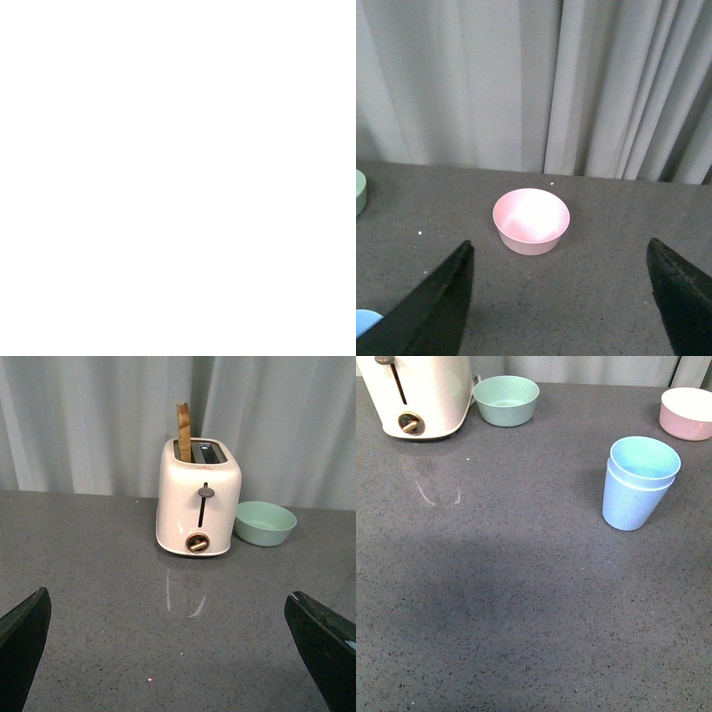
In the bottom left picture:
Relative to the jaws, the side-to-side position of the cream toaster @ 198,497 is 3.3 inches to the right.
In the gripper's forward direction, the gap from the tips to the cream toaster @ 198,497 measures 13.7 inches.
